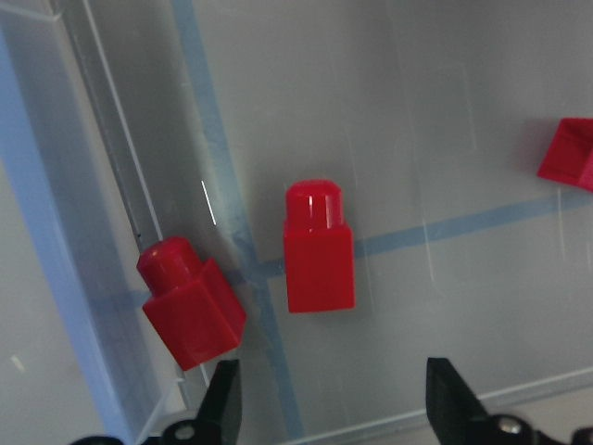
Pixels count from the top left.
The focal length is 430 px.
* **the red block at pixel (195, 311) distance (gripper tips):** 7.2 centimetres
